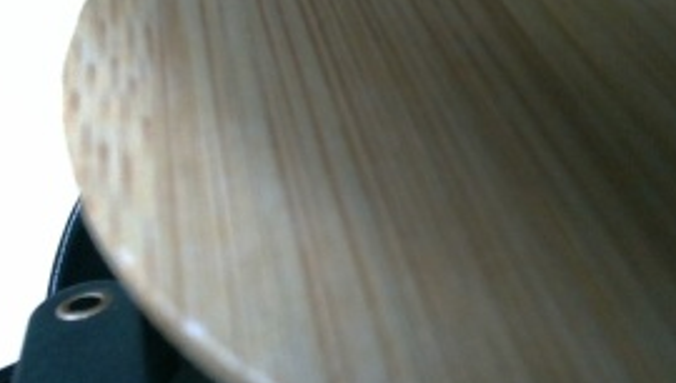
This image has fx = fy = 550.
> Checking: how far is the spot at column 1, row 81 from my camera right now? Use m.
Its depth is about 0.280 m.
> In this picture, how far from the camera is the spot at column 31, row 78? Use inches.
11.0 in from the camera.
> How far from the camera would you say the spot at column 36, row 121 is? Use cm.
About 26.0 cm.
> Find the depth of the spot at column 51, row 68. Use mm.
Approximately 283 mm.
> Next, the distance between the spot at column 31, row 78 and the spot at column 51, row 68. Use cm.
Around 1.0 cm, point to point.
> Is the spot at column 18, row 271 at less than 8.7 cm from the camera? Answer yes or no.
No
